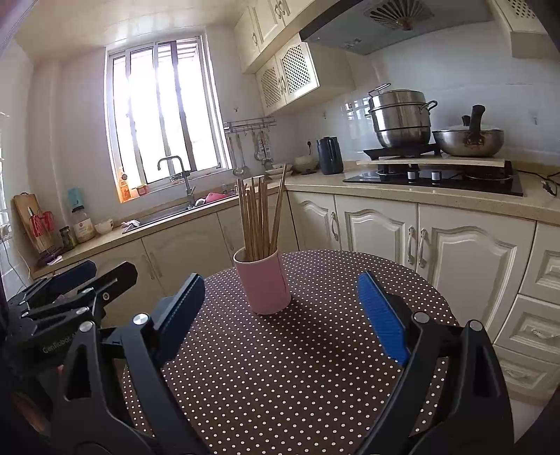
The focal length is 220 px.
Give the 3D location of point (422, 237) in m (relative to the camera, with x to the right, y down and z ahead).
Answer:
(0.457, 0.074, 0.593)

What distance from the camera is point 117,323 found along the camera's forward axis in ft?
2.80

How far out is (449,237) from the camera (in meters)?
0.51

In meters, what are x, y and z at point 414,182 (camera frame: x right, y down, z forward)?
(0.483, -0.119, 0.675)

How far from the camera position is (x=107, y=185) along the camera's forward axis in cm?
120.7

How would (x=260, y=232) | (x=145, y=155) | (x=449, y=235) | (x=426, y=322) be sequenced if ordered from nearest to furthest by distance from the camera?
(x=426, y=322) < (x=260, y=232) < (x=449, y=235) < (x=145, y=155)

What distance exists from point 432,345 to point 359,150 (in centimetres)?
156.5

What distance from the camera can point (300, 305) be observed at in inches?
14.53

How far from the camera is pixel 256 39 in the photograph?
4.034 ft

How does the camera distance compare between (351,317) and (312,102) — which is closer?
(351,317)

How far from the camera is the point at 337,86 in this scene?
114.9 cm

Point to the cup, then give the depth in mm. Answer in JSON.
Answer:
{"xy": [263, 284], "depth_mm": 347}

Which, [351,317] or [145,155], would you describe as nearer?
[351,317]

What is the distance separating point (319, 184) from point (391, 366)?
3.025 ft

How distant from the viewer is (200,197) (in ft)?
5.09

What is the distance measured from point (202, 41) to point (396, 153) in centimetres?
193.9

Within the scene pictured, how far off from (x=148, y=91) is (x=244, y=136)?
3.165 feet

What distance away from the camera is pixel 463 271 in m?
0.47
